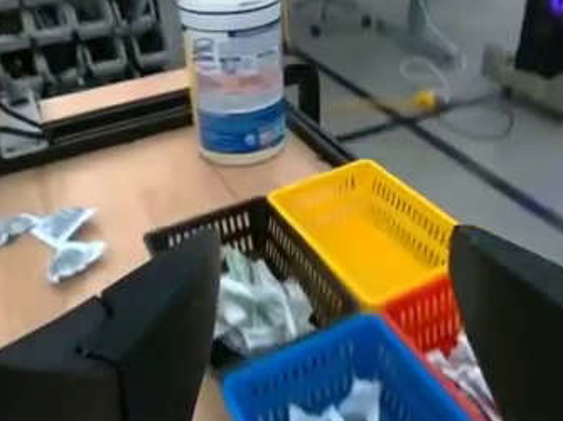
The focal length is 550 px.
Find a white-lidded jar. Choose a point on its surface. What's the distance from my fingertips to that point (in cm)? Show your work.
Where the fingertips would meet: pixel (332, 248), depth ≈ 10.9 cm
White-lidded jar: pixel (236, 58), depth ≈ 56.8 cm
Ahead = object depth − fingertip depth = 56.8 − 10.9 = 45.9 cm
Right of the fingertips ≈ -5.5 cm
Down from the fingertips ≈ -12.1 cm
Straight-line distance = √(ahead² + right² + down²) = √(45.9² + (-5.5)² + (-12.1)²) = 47.8 cm
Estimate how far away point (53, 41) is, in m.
2.34
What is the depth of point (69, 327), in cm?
6.5
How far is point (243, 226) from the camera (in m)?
0.49
